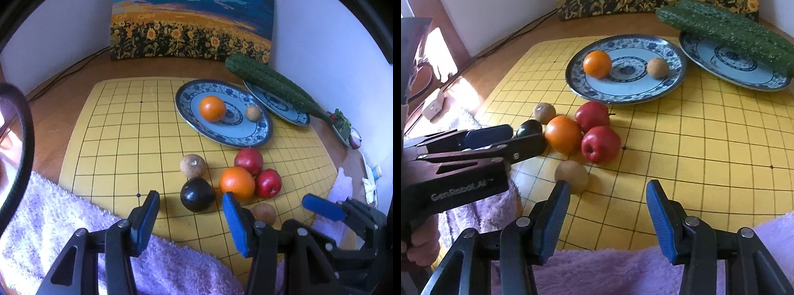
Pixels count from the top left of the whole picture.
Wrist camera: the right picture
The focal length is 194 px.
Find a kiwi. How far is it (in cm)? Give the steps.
Location: (572, 175)
Edge pixels: (558, 165), (587, 186)
Apparent size = sqrt((587 - 558)^2 + (186 - 165)^2) = 36 px
True size: about 2.8 cm
Distance = focal length * true size / apparent size = 194 * 2.8 / 36 = 15.1 cm
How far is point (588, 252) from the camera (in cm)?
11.5
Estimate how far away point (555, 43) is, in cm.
32.8
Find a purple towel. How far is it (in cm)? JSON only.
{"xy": [625, 285], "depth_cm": 9.1}
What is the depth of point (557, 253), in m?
0.12
